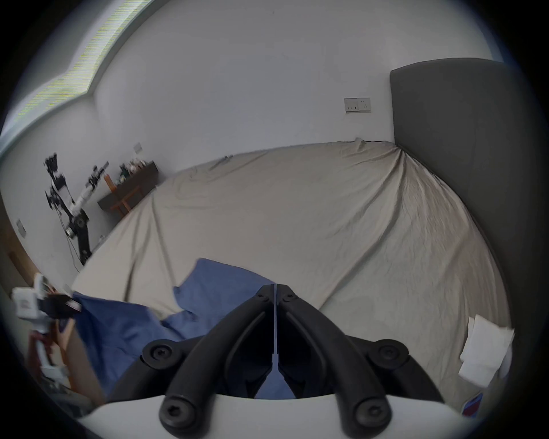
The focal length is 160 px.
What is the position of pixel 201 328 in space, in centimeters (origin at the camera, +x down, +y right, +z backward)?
(22.3, -14.9, -26.4)

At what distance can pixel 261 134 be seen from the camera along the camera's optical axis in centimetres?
109.6

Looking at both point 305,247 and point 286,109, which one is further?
point 286,109

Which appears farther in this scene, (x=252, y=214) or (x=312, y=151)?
(x=312, y=151)

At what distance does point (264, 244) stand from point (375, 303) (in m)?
0.292

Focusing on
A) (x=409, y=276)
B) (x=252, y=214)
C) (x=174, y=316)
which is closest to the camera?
(x=409, y=276)

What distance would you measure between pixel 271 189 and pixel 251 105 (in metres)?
0.769

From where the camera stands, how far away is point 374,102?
74.1 cm

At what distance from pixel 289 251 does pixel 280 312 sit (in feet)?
0.990

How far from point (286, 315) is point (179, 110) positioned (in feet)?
5.258

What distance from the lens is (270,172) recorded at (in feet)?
2.580

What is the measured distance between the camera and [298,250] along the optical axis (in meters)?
0.377

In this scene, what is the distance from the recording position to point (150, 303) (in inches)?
12.83

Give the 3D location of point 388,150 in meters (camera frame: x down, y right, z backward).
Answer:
(-0.398, 0.655, -0.732)

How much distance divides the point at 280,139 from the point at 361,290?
1105mm

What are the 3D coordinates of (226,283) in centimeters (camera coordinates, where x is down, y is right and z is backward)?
(14.7, -11.0, -34.5)

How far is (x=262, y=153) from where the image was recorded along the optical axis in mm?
1097

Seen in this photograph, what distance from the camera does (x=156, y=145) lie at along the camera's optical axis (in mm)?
1306

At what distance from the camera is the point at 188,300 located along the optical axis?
1.064ft

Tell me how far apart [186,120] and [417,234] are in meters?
1.633

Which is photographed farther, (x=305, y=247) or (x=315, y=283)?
(x=305, y=247)

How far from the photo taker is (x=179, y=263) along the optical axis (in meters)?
0.428

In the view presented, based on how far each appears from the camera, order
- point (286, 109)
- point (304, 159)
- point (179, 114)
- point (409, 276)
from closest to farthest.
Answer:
point (409, 276), point (304, 159), point (286, 109), point (179, 114)
